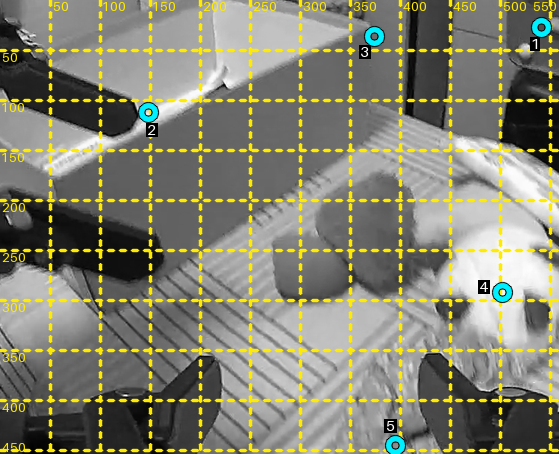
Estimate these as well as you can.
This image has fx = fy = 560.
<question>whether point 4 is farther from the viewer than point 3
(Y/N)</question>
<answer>N.</answer>
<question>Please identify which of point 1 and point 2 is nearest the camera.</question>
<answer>Point 2.</answer>
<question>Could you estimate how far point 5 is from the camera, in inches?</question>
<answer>Roughly 9.4 inches.</answer>
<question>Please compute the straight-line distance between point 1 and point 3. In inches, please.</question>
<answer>Roughly 25.8 inches.</answer>
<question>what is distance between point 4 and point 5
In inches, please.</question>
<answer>Roughly 3.8 inches.</answer>
